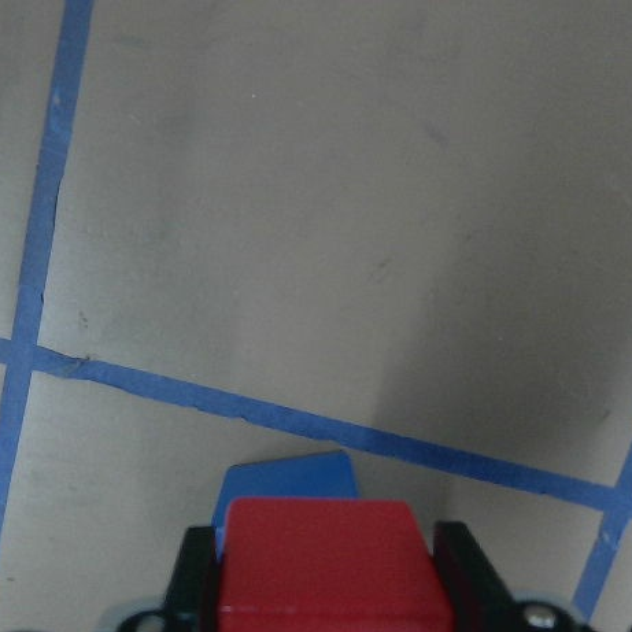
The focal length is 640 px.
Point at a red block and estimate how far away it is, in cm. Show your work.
Pixel: (331, 579)
Endpoints: (222, 577), (438, 577)
Size in the image = 438 − 222 = 216 px
True size ≈ 4.7 cm
Depth = focal length × true size / size in the image = 640 × 4.7 / 216 = 13.9 cm
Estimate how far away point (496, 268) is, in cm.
23.0
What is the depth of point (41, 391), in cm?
24.5
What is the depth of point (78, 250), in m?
0.234
